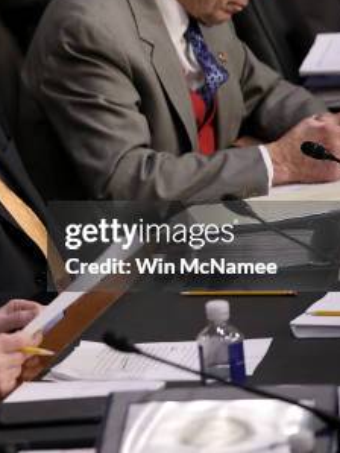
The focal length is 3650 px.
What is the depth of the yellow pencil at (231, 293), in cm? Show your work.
Opposite edges: (180, 293), (297, 293)
Actual size parallel to the image plane ≈ 18.3 cm
Size in the image = 297 - 180 = 117 px
Depth = focal length × actual size / size in the image = 3650 × 18.3 / 117 = 570.9 cm
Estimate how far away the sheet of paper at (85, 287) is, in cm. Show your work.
Opposite edges: (38, 332), (138, 242)
Actual size parallel to the image plane ≈ 21.1 cm
Size in the image = √((138 - 38)² + (332 - 242)²) = 135 px
Depth = focal length × actual size / size in the image = 3650 × 21.1 / 135 = 570.5 cm
